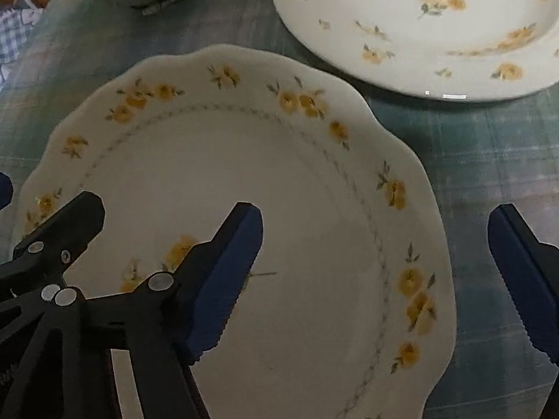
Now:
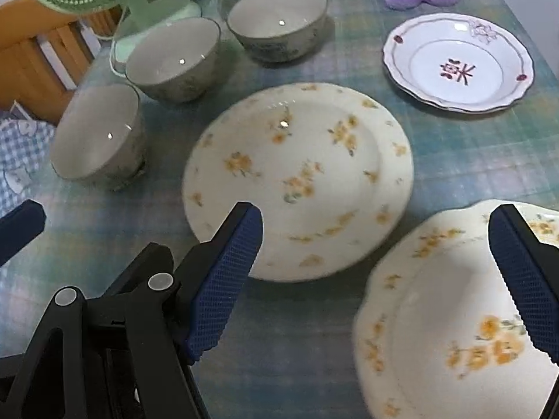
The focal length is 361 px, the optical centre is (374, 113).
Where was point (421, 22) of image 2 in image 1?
out of view
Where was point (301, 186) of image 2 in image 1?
out of view
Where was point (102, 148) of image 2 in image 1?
out of view
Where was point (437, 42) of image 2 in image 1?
out of view
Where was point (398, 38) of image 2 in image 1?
out of view
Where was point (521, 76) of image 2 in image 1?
out of view
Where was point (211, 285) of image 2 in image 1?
on the gripper
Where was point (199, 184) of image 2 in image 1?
out of view
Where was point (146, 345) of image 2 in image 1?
on the gripper
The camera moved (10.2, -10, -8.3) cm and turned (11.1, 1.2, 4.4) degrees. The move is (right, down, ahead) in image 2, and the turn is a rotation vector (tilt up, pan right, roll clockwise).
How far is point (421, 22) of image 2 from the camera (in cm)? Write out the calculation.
In image 1: out of view, so can't triangulate
Depth by eye ~ 44.7 cm
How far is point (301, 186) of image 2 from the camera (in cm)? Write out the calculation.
In image 1: out of view, so can't triangulate
Depth by eye ~ 31.9 cm
